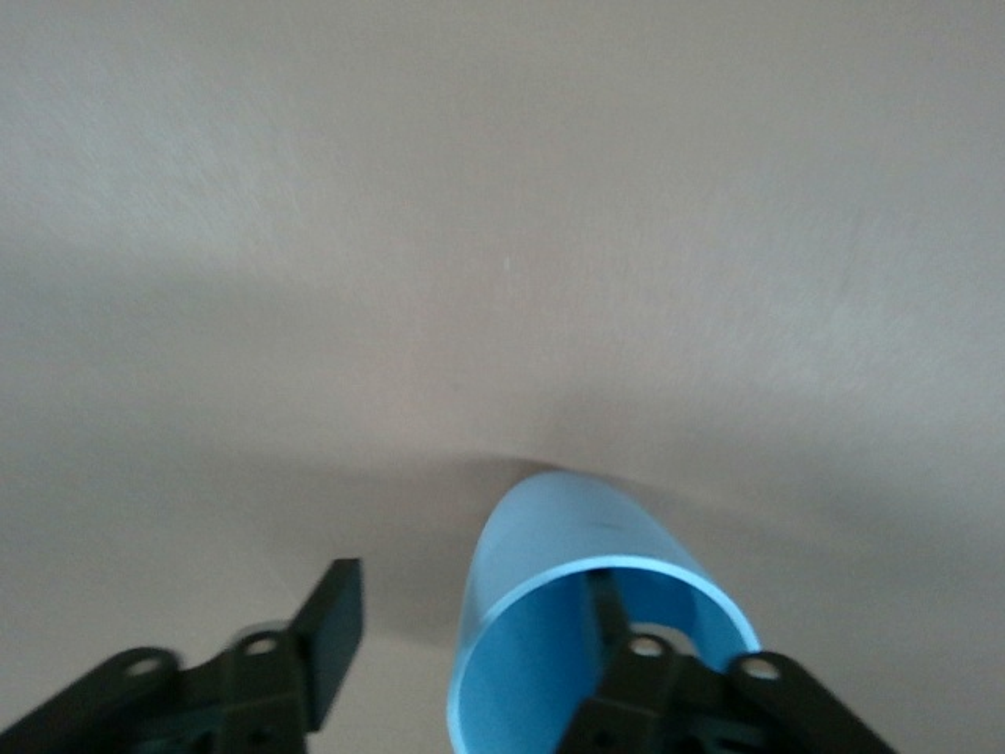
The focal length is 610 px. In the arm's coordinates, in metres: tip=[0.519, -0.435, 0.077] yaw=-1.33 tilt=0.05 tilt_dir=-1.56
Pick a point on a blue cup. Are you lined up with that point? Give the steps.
Blue cup: at (525, 663)
Spot straight below the gripper: (469, 613)
Gap right in the picture ≈ 0.016 m
Gap up in the picture ≈ -0.026 m
Picture right, in the arm's axes = (cos(yaw), sin(yaw)) = (cos(-1.33), sin(-1.33)) = (0.238, -0.971)
Picture up, in the arm's axes = (-sin(yaw), cos(yaw)) = (0.971, 0.238)
Move = gap right × picture right + gap up × picture up = 0.016 × (0.238, -0.971) + (-0.026) × (0.971, 0.238) = (-0.021, -0.022) m
Target = tip + move = (0.519, -0.435) + (-0.021, -0.022) = (0.498, -0.457) m
Length of the move = √((-0.021)² + (-0.022)²) = 0.030 m
Lined up (within 0.02 m)? 0.030 ≥ 0.02, so no
